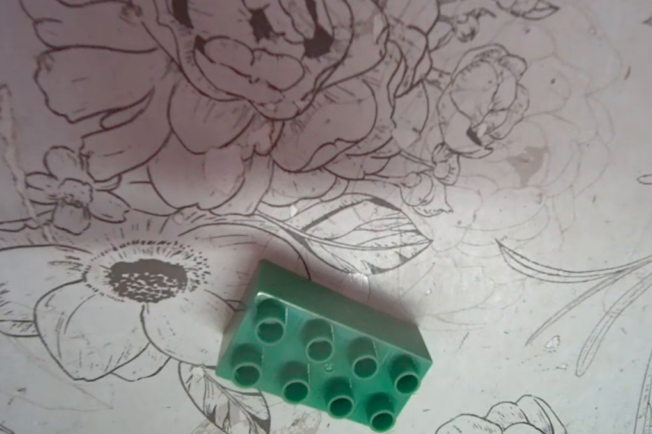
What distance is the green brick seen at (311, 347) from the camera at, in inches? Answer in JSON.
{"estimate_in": 5.3}
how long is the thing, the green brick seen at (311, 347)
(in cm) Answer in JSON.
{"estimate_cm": 6.2}
